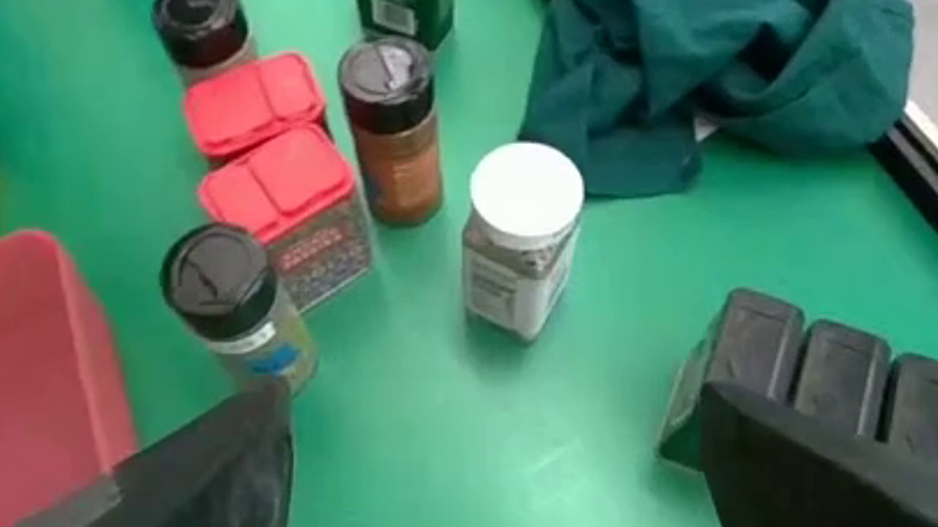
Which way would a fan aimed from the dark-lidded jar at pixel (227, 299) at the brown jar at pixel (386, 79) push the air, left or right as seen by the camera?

right

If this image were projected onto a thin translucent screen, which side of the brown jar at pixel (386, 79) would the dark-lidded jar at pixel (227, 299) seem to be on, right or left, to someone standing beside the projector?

left

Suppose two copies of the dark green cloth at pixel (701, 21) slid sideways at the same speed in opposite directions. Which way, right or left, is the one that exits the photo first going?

right

